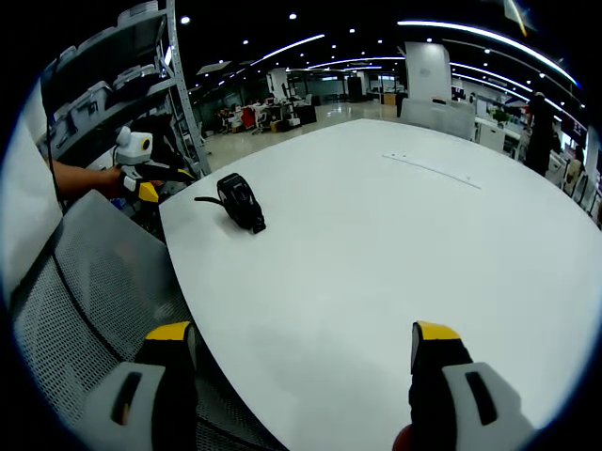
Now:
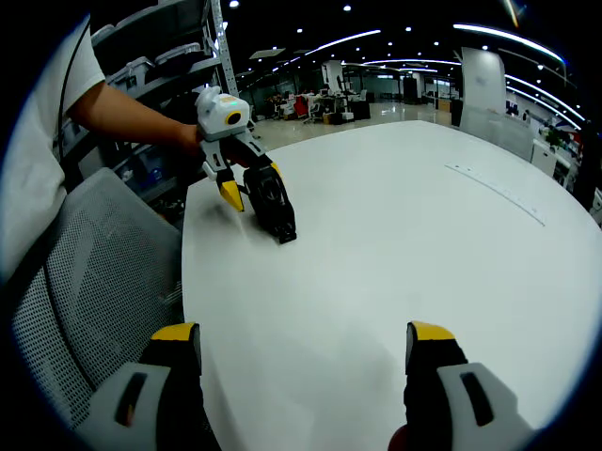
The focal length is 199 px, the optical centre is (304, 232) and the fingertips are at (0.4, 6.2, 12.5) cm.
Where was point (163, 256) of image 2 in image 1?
[154, 264]
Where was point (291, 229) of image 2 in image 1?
[261, 221]
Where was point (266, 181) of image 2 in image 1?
[237, 186]
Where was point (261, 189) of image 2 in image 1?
[234, 192]
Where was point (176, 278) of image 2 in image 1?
[169, 282]
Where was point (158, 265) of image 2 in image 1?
[152, 272]
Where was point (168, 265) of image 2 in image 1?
[161, 272]
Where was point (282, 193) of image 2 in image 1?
[251, 194]
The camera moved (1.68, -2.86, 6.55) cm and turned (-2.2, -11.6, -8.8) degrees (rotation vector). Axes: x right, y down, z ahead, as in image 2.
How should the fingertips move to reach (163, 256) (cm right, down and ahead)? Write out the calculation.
Same point in image 1: (154, 264)
Lens distortion: too large to triangulate
Estimated depth ≈ 25.7 cm
Right of the camera ≈ -22.4 cm
Down from the camera ≈ 3.8 cm
Offset = (right, down, depth) - fingertips = (-22.4, 3.8, 25.7) - (0.4, 6.2, 12.5) = (-22.8, -2.4, 13.2) cm
Would the fingertips close on that exact spot? no
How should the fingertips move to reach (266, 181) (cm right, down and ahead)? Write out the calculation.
Same point in image 1: (237, 186)
Lens distortion: too large to triangulate
Estimated depth ≈ 24.6 cm
Right of the camera ≈ -4.9 cm
Down from the camera ≈ -6.4 cm
Offset = (right, down, depth) - fingertips = (-4.9, -6.4, 24.6) - (0.4, 6.2, 12.5) = (-5.3, -12.6, 12.1) cm
Would the fingertips close on that exact spot? no
